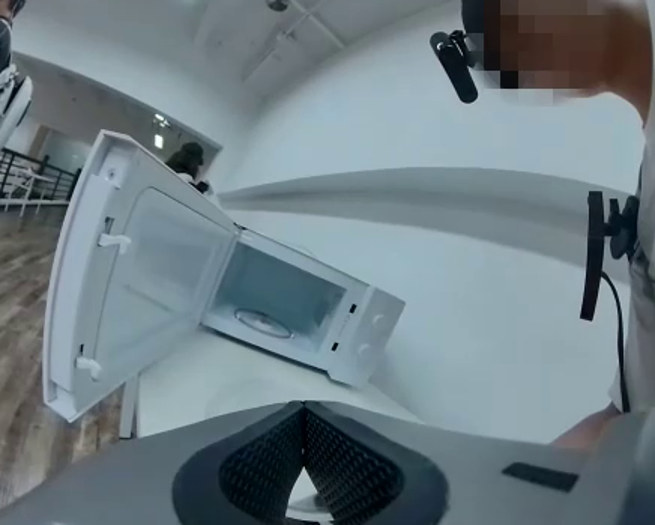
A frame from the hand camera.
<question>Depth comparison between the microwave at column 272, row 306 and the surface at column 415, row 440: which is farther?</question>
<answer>the microwave at column 272, row 306</answer>
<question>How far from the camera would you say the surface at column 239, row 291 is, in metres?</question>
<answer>around 0.71 metres</answer>
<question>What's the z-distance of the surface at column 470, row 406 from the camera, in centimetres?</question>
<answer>around 52 centimetres</answer>
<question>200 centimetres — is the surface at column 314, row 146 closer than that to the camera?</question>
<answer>yes</answer>
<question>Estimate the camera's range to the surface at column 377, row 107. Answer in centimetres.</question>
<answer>around 109 centimetres</answer>
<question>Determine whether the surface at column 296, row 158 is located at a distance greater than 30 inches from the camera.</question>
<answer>yes</answer>
